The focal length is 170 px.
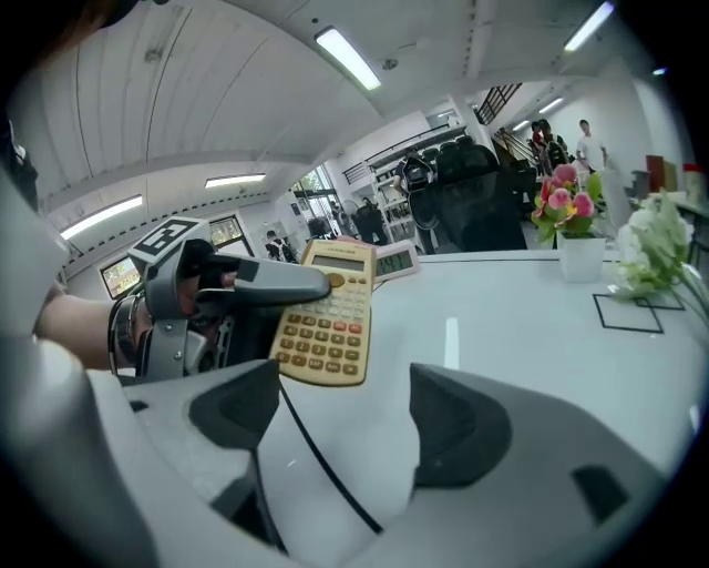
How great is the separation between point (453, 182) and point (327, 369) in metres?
1.010

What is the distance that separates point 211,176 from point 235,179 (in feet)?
1.688

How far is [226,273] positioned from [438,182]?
100.9cm

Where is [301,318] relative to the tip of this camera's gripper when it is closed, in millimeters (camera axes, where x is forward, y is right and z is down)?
(12, -25, -27)

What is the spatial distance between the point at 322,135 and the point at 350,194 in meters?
1.893

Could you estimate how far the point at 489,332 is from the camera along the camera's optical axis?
0.160 meters

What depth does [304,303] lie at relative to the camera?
0.123 meters

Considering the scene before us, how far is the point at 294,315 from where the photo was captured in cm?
11.8

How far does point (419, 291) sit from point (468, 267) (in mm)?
119

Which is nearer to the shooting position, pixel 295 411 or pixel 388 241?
pixel 295 411

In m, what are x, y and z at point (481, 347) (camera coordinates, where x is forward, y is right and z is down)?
(0.149, 0.150, 0.071)

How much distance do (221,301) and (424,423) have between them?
6.06 inches

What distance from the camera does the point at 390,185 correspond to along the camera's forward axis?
9.349ft

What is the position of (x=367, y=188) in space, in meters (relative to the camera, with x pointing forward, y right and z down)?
(4.164, 0.571, -2.594)

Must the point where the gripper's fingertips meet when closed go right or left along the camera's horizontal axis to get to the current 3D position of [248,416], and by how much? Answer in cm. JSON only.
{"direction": "left", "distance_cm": 3.6}

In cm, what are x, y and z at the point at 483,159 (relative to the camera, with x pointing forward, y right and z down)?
(58.5, 69.3, -62.8)

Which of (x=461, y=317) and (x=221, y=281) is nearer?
(x=221, y=281)

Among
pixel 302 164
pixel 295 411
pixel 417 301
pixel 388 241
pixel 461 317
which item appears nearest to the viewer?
pixel 295 411

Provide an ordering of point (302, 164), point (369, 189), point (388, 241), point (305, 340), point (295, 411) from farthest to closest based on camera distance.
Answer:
1. point (369, 189)
2. point (302, 164)
3. point (388, 241)
4. point (295, 411)
5. point (305, 340)

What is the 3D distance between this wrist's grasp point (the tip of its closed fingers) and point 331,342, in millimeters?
14

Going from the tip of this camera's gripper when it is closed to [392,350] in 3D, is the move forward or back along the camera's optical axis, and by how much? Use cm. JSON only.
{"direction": "forward", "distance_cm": 10.4}

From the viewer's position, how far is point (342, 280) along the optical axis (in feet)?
0.495

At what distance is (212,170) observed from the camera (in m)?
1.970

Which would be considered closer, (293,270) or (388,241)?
(293,270)

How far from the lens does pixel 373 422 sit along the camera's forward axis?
0.134 metres

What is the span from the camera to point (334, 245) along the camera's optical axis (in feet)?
0.597

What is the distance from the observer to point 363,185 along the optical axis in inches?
163.63
